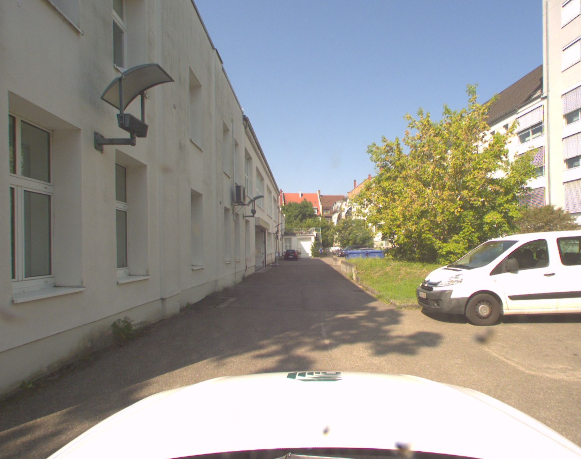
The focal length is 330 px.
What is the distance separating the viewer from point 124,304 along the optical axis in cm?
595

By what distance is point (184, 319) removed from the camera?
737 cm

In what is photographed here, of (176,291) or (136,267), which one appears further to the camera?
(176,291)

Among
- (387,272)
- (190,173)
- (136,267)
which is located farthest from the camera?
(387,272)

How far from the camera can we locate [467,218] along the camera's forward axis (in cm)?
1420

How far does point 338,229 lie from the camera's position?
6465 cm

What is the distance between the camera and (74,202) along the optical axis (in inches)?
196

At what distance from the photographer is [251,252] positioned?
20761 mm

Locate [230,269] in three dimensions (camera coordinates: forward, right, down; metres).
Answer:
(14.26, -2.56, 1.74)

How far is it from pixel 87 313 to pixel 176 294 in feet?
10.3

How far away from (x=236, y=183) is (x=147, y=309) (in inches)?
393

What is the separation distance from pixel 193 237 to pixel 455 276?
25.3 ft

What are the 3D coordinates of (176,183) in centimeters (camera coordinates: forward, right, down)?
(830, -276, -110)

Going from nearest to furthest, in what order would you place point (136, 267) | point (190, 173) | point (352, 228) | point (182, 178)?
point (136, 267)
point (182, 178)
point (190, 173)
point (352, 228)

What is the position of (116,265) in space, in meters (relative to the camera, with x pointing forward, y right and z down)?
(5.73, -2.92, 0.61)

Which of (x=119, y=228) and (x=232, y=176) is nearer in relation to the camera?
(x=119, y=228)

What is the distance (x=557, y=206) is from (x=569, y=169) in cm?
260

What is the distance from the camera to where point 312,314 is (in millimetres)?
7961

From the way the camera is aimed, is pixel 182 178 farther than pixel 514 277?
Yes

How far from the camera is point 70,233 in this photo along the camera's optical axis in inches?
196

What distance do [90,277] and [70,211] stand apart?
3.21ft

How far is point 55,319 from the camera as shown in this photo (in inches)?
171

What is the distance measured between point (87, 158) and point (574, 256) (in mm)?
9506
